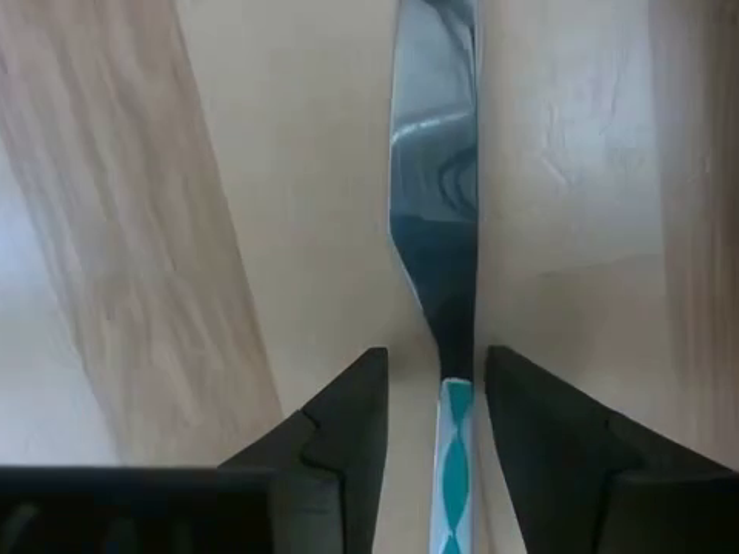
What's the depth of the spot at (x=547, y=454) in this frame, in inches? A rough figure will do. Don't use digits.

Three inches.

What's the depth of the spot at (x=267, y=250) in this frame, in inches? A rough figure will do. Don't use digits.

Four inches.

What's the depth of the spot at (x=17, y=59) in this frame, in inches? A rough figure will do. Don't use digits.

Four inches.

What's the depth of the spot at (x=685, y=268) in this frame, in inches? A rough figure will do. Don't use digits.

Four inches.

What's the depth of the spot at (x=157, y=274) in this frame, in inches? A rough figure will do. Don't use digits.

Four inches.

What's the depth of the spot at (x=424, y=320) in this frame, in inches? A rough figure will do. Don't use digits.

Four inches.

